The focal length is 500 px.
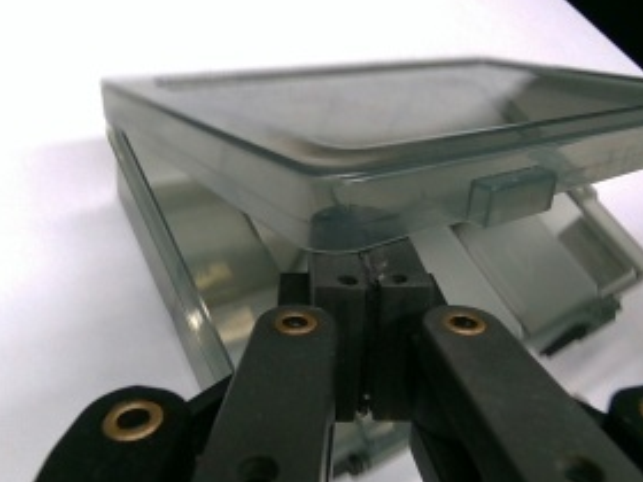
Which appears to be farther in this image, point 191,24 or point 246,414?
point 191,24

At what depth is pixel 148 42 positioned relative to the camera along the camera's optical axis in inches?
10.16

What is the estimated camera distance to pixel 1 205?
7.09 inches

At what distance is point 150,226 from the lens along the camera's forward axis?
0.502 ft

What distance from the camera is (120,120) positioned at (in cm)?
17.3

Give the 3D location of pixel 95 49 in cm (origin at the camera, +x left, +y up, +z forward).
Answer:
(11.1, 9.4, 24.2)

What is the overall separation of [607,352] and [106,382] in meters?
0.224

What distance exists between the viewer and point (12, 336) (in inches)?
6.14

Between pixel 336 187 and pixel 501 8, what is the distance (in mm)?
446

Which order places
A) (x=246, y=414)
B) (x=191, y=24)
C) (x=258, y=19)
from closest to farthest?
(x=246, y=414) < (x=191, y=24) < (x=258, y=19)

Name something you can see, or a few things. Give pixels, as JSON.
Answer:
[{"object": "lid", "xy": [405, 120]}]

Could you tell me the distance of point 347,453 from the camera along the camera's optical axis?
0.456ft

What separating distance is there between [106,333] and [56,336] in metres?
0.015

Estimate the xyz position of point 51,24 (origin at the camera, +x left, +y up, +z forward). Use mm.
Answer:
(133, 107, 242)

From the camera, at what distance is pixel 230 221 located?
0.206 metres

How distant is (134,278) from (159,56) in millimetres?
133

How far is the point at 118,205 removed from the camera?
19.7 centimetres
